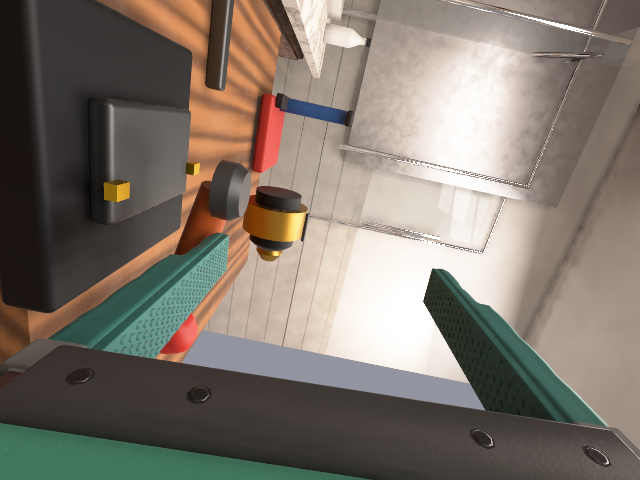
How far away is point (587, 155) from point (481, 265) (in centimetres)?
93.1

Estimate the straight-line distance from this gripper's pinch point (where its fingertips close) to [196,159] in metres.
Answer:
0.236

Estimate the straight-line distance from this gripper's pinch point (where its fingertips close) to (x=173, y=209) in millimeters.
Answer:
139

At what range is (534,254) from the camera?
2300 millimetres

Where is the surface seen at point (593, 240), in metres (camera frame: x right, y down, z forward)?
(1.733, 0.003, 2.089)

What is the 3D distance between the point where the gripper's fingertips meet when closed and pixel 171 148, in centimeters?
12.6

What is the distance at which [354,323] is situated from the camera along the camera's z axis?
8.324ft

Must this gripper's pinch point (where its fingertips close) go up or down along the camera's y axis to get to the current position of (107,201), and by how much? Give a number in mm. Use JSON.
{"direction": "up", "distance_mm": 37}

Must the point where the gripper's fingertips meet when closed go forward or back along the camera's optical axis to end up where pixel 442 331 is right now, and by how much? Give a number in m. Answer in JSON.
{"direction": "back", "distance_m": 0.033}

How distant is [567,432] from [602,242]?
2572mm

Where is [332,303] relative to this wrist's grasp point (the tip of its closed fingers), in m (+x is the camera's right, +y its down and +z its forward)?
(0.089, 0.461, 2.280)

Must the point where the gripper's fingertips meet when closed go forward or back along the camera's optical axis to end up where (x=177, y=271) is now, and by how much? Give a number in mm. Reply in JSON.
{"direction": "back", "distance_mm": 66}

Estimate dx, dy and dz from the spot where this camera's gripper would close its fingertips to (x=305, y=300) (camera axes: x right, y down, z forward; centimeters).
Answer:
(-11.5, 43.9, 228.1)

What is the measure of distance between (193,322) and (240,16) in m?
0.376

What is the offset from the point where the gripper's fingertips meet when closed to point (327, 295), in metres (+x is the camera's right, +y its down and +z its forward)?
(0.051, 0.397, 2.260)

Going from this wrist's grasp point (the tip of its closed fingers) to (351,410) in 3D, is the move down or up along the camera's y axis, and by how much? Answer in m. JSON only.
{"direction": "down", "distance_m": 0.018}

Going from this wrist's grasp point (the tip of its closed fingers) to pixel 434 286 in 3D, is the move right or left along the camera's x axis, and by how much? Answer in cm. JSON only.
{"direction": "right", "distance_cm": 6.2}

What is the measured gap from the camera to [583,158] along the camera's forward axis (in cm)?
208.1

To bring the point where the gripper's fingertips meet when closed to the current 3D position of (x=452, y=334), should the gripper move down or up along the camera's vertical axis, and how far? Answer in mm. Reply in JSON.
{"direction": "down", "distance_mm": 28}

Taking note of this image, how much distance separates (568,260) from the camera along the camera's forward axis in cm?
225.5
